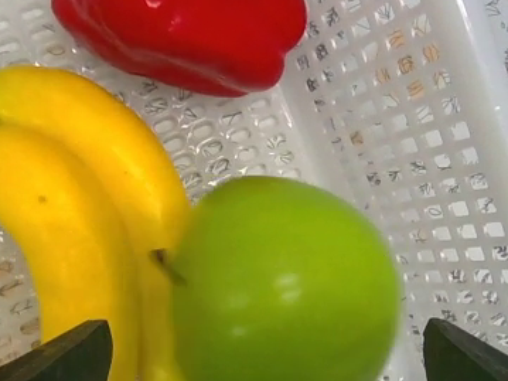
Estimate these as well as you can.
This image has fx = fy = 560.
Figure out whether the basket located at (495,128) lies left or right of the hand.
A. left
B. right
B
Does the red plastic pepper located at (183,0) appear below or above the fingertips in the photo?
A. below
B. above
B
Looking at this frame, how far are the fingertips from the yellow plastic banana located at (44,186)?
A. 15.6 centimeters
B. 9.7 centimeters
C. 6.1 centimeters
B
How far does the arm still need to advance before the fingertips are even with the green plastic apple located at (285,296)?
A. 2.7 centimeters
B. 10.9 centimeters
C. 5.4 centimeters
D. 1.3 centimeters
A
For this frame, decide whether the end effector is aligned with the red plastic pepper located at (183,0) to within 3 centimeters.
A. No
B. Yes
A
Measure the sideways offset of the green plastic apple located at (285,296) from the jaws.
Right by 0.6 centimeters
